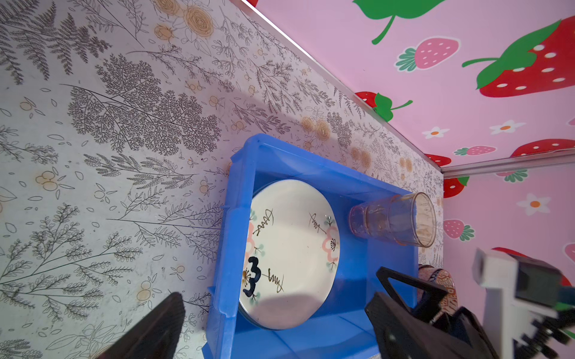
Prompt: sideways and vertical correction to aim the gripper at the blue plastic bin near x=336, y=334? [meters] No need to be exact.
Response: right 0.09, down 0.24

Prompt: Camera-to-blue plastic bin near x=336, y=334 range? [meters] No need to be exact.
Response: 0.31

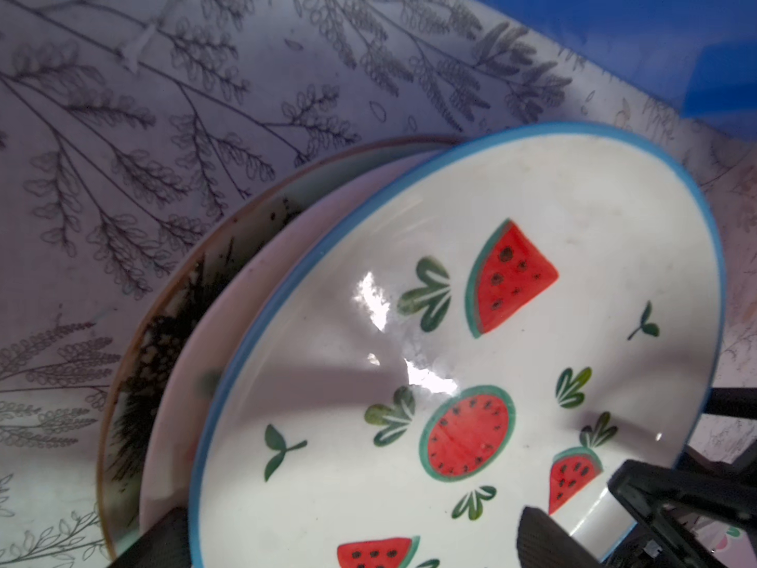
Prompt: sideways and vertical correction to aim the gripper at the pale flower plate near x=482, y=349? [meters] No need to be exact.
Response: right 0.05, up 0.02

Prompt: Camera-to-pale flower plate near x=482, y=349 range? [meters] No need to be exact.
Response: 0.13

